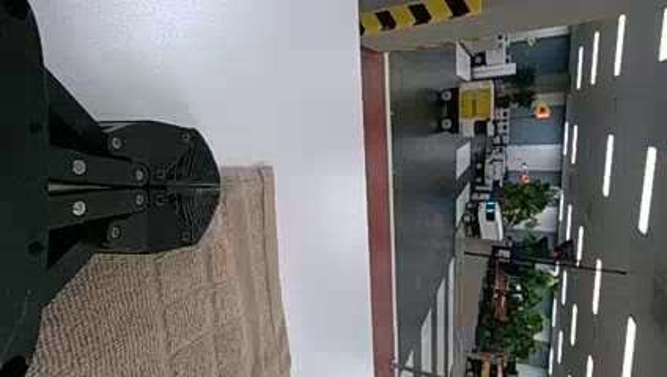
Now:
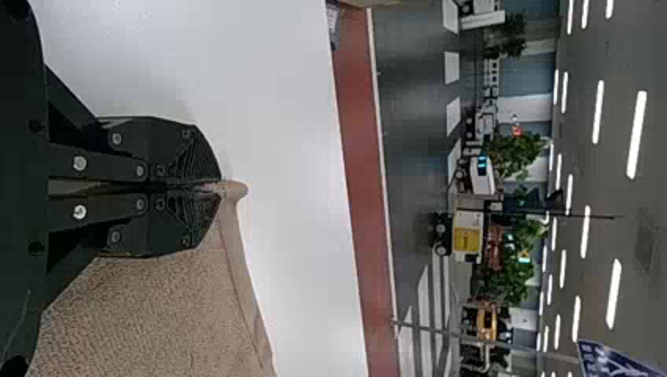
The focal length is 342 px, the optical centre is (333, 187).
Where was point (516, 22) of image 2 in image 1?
[527, 75]
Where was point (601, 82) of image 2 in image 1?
[611, 136]
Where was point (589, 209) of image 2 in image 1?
[600, 263]
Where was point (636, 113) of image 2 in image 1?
[646, 169]
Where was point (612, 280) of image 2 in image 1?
[627, 337]
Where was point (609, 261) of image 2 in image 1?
[623, 318]
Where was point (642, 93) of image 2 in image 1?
[652, 149]
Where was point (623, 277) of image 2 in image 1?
[638, 336]
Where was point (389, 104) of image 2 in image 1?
[401, 144]
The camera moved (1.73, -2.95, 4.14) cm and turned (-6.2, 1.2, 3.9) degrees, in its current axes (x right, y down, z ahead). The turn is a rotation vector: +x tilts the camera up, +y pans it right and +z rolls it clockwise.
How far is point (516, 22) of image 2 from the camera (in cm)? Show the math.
In image 1: (527, 75)
Lens distortion: small
With the camera's turn undone = (527, 75) rotated by (6.2, -1.2, -3.9) degrees = (516, 21)
Parallax in y = 21 − 22 = -1 px, too small to triangulate
Estimated depth ≈ 1258.0 cm
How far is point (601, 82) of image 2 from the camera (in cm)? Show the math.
In image 1: (611, 136)
Lens distortion: small
With the camera's turn undone = (611, 136) rotated by (6.2, -1.2, -3.9) degrees = (601, 80)
Parallax in y = 80 − 82 = -2 px, too small to triangulate
Estimated depth ≈ 675.4 cm
